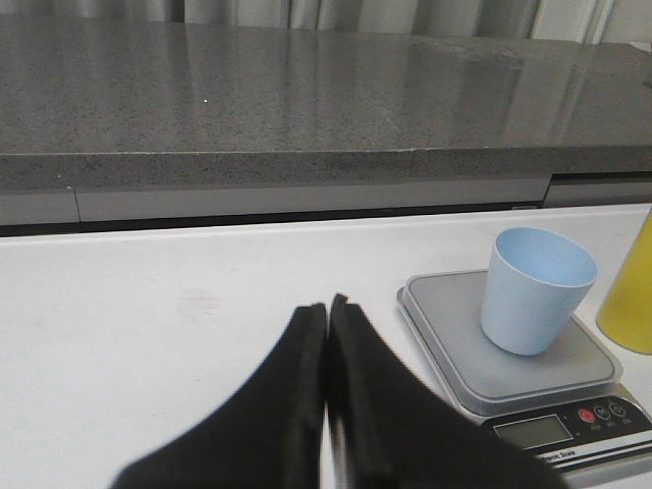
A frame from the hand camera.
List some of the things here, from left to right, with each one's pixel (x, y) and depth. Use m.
light blue cup: [537, 278]; 0.404 m
gray digital scale: [566, 404]; 0.384 m
yellow cup: [625, 316]; 0.457 m

